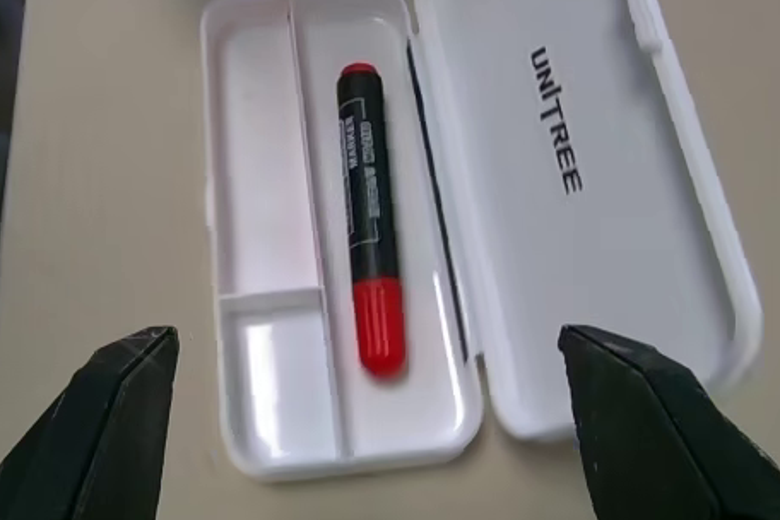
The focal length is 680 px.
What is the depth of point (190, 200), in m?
0.262
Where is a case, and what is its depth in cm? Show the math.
Position in the image: (537, 55)
Edge pixels: (214, 257), (697, 118)
Size in the image = sqrt((697 - 214)**2 + (257 - 118)**2) = 503 px
Real size ~ 15.9 cm
Distance = focal length * real size / size in the image = 680 * 15.9 / 503 = 21.5 cm
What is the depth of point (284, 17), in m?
0.287
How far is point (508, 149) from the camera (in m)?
0.232
